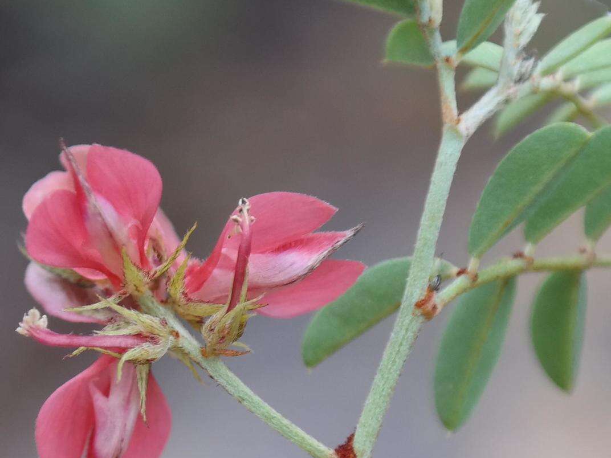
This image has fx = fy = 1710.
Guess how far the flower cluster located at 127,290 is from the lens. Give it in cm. 9.6
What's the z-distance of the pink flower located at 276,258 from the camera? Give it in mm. 96
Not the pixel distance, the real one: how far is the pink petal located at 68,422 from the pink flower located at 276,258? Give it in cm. 1.5
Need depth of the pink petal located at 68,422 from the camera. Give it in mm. 98
